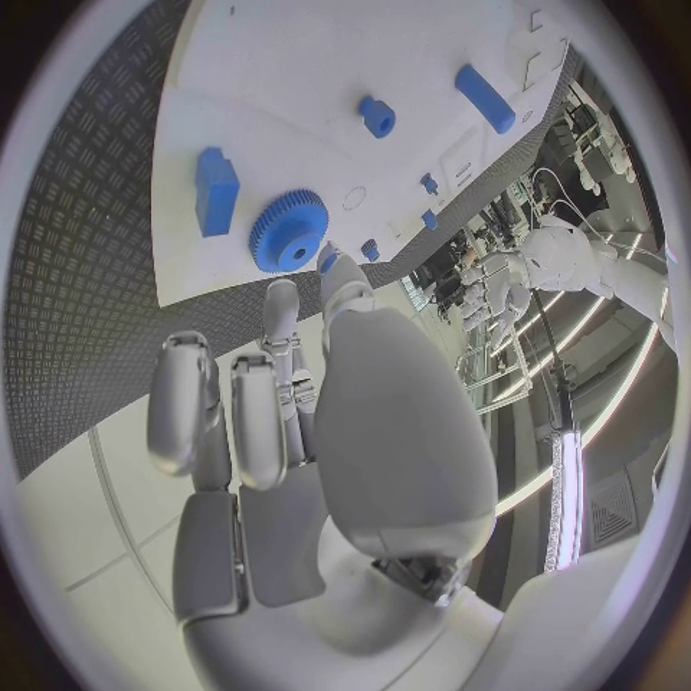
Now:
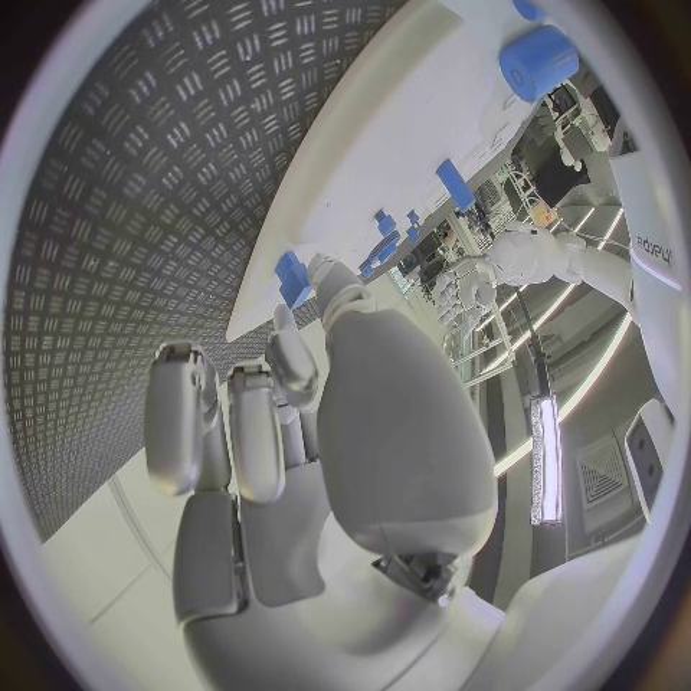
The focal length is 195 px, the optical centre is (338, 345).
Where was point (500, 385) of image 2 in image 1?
[512, 415]
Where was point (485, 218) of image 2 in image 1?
[508, 229]
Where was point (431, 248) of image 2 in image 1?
[447, 265]
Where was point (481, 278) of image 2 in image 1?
[512, 278]
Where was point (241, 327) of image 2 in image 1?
[175, 279]
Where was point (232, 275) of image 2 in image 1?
[128, 169]
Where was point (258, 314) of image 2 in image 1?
[199, 264]
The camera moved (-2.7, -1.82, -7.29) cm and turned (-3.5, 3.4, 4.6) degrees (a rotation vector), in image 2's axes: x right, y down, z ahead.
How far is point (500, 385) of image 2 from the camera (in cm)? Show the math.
Match in image 1: (512, 415)
Lens distortion: too large to triangulate
Depth ≈ 235.7 cm
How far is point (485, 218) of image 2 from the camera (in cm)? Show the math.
Match in image 1: (508, 229)
Lens distortion: too large to triangulate
Depth ≈ 63.2 cm
